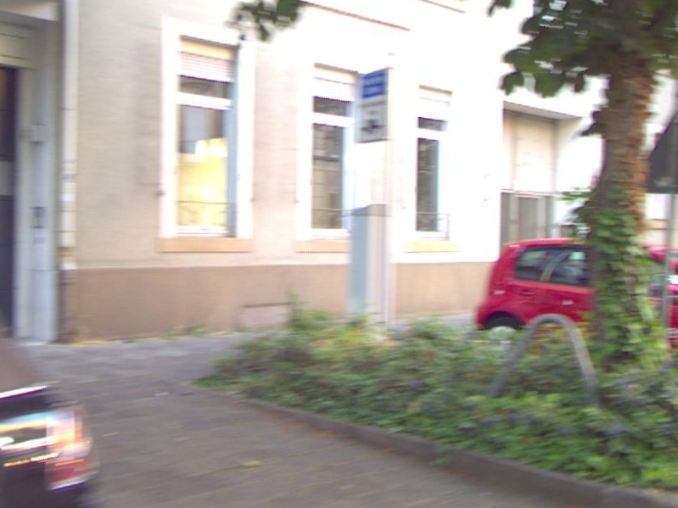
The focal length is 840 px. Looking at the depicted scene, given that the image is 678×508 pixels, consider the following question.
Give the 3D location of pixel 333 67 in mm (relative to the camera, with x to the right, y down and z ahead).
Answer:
(-101, -2655, 12563)

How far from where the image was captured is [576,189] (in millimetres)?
6289

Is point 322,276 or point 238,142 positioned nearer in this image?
point 238,142

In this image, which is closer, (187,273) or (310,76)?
(187,273)

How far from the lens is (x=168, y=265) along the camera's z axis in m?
10.2

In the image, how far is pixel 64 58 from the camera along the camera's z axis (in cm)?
906

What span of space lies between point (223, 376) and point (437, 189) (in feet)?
27.0

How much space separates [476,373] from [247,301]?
506 cm

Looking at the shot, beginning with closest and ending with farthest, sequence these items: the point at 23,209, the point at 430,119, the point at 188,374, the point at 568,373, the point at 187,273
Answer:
the point at 568,373 → the point at 188,374 → the point at 23,209 → the point at 187,273 → the point at 430,119

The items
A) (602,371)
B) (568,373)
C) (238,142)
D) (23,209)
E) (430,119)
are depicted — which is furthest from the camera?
(430,119)

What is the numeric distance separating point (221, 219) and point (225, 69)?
6.34 ft

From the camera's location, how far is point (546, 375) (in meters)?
6.13

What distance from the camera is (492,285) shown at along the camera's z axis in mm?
10033

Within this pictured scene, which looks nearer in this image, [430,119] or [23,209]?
[23,209]

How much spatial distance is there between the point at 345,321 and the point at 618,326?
103 inches

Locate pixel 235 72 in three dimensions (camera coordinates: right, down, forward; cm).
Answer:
(-139, -233, 1113)

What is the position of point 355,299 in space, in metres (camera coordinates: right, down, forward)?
(0.16, 0.46, 9.06)

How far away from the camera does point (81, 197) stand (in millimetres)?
9322

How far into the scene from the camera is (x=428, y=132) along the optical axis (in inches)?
564

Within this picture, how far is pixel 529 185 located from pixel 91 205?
10403 mm

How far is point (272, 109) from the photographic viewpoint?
1149cm

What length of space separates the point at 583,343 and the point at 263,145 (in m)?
5.70

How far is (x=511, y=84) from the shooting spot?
7388 millimetres
